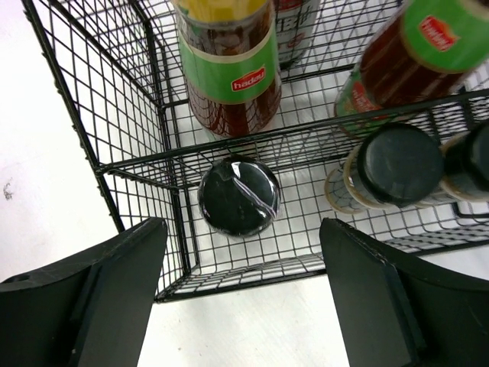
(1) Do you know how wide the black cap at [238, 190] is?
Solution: 4.0 cm.
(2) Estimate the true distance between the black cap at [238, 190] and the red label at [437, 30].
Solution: 10.3 cm.
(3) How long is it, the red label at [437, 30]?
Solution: 1.4 cm.
